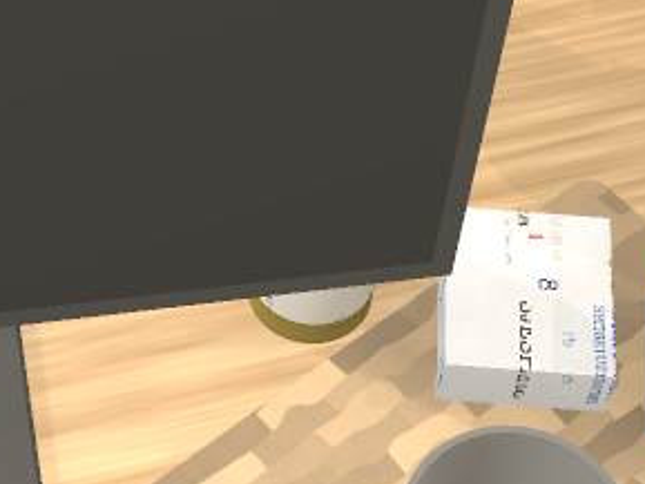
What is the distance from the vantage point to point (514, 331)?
91.3cm

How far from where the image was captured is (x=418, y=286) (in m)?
0.96

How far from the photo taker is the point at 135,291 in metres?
0.82

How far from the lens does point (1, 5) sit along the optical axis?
0.68 meters

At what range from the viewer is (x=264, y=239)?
0.81 meters

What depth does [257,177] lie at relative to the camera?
77.4cm
